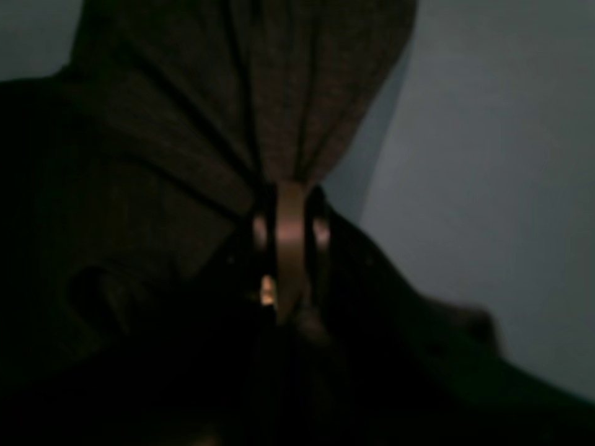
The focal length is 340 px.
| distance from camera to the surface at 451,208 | 12 centimeters |
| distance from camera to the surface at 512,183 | 12 centimeters |
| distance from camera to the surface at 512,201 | 12 centimeters |
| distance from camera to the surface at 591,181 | 11 centimeters |
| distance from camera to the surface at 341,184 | 14 centimeters |
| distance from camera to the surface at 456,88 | 12 centimeters |
